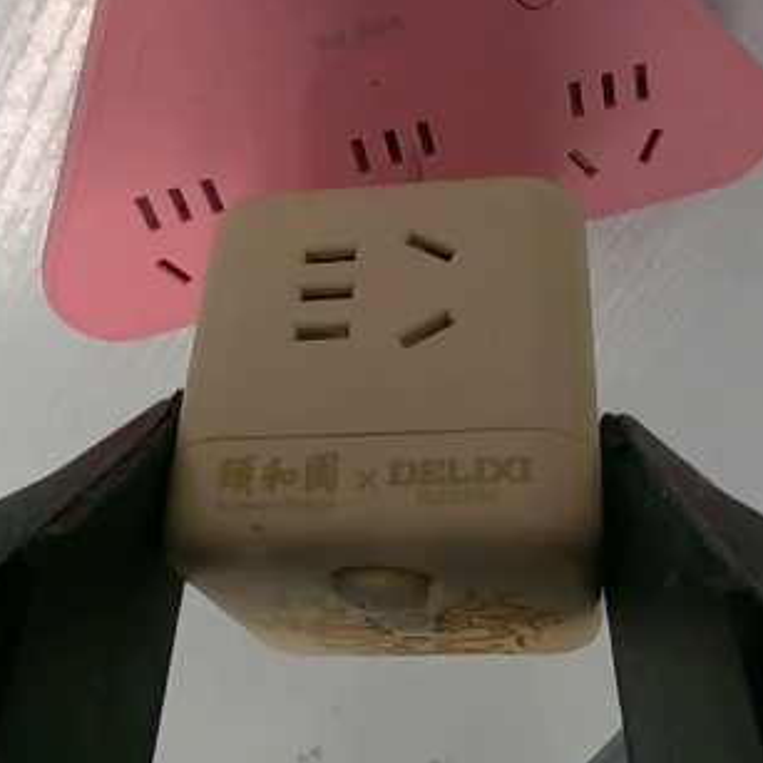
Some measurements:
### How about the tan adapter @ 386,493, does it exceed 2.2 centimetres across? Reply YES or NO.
YES.

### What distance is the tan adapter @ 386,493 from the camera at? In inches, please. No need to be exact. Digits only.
5

